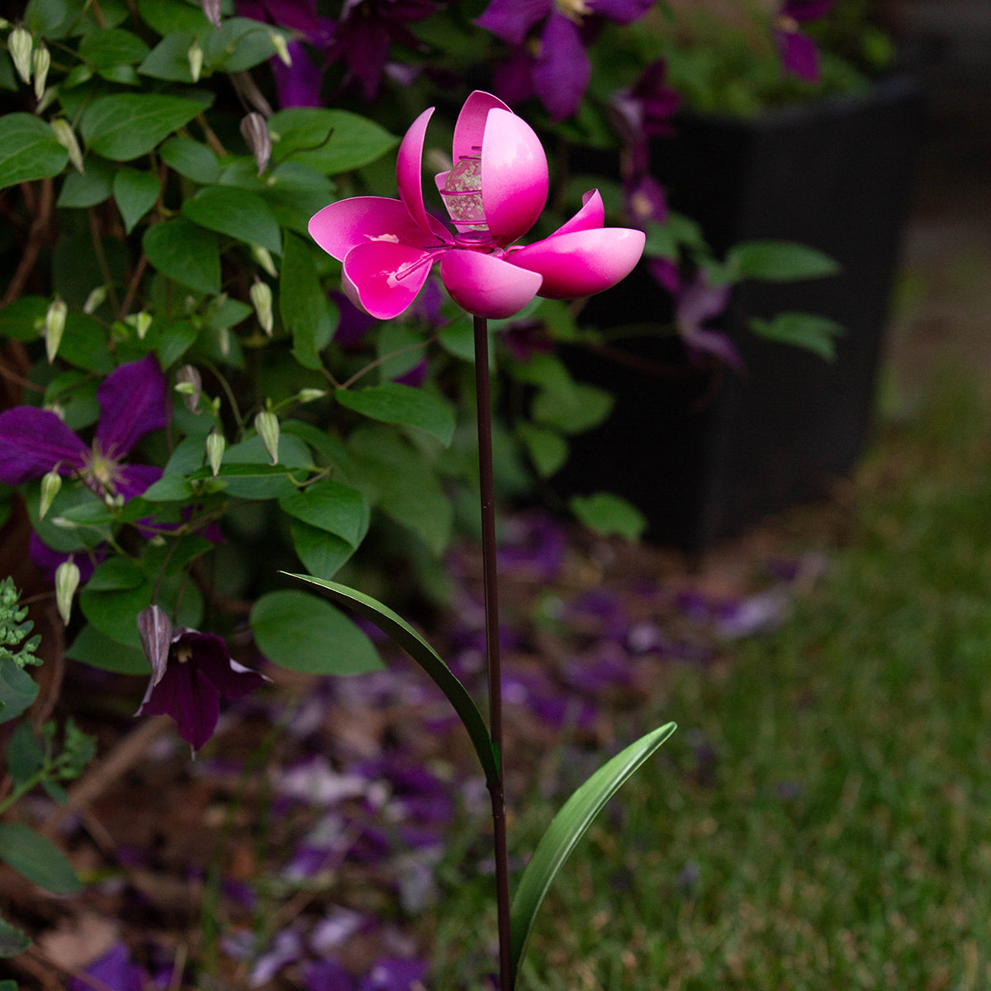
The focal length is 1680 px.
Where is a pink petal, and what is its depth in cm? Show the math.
Position in the image: (581, 261)
Edges: (512, 263), (642, 248)
Size in the image = √((642 - 512)² + (263 - 248)²) = 131 px
Actual size ≈ 5.7 cm
Depth = focal length · actual size / size in the image = 1680 · 5.7 / 131 = 73.1 cm
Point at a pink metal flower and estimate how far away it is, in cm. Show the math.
Position in the image: (479, 224)
Edges: (309, 227), (642, 233)
Size in the image = √((642 - 309)² + (233 - 227)²) = 333 px
Actual size ≈ 14.7 cm
Depth = focal length · actual size / size in the image = 1680 · 14.7 / 333 = 74.2 cm
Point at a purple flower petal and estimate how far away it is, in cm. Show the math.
Position in the image: (130, 405)
Edges: (108, 457), (153, 355)
Size in the image = √((153 - 108)² + (457 - 355)²) = 111 px
Actual size ≈ 6.0 cm
Depth = focal length · actual size / size in the image = 1680 · 6.0 / 111 = 90.8 cm
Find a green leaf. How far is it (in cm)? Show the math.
Position in the image: (570, 836)
Edges: (512, 984), (669, 723)
Size in the image = √((669 - 512)² + (984 - 723)²) = 305 px
Actual size ≈ 15.1 cm
Depth = focal length · actual size / size in the image = 1680 · 15.1 / 305 = 83.2 cm
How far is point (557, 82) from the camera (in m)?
0.968
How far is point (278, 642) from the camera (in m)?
0.920
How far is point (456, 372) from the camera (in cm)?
119.9
